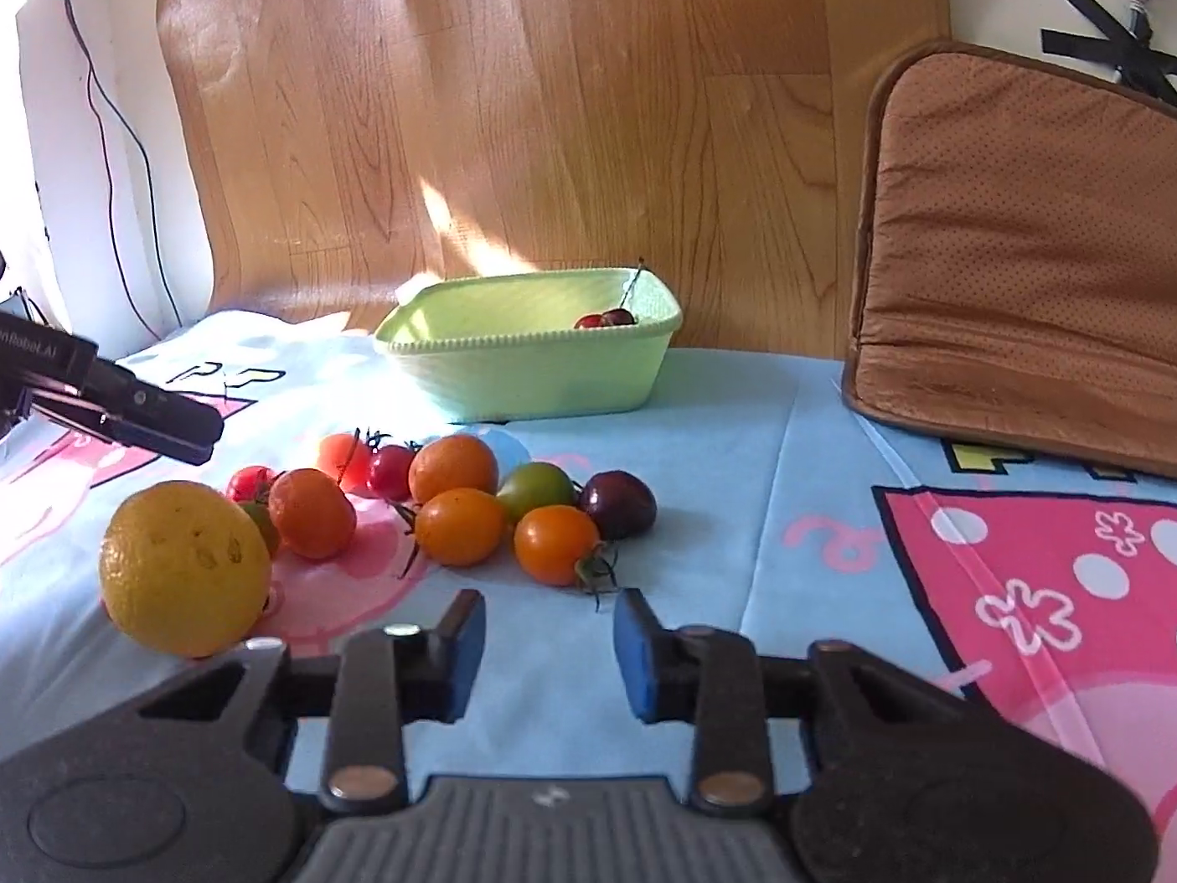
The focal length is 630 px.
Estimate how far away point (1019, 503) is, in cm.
22.3
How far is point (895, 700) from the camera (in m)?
0.07
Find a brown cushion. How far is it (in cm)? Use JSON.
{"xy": [1043, 287], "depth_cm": 32.5}
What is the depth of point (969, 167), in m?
0.31
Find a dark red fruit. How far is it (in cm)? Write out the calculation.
Position in the image: (619, 503)
Edge pixels: (597, 474), (640, 534)
Size in pixels = √((640 - 597)² + (534 - 474)²) = 74 px
Real size ≈ 2.8 cm
Depth = focal length × real size / size in pixels = 630 × 2.8 / 74 = 23.8 cm
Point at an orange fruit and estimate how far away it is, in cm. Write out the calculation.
Position in the image: (312, 513)
Edge pixels: (291, 470), (334, 557)
Size in pixels = √((334 - 291)² + (557 - 470)²) = 97 px
Real size ≈ 3.9 cm
Depth = focal length × real size / size in pixels = 630 × 3.9 / 97 = 25.3 cm
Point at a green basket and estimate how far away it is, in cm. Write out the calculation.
Position in the image: (488, 348)
Edge pixels: (388, 356), (671, 335)
Size in pixels = √((671 - 388)² + (356 - 335)²) = 284 px
Real size ≈ 15.2 cm
Depth = focal length × real size / size in pixels = 630 × 15.2 / 284 = 33.7 cm
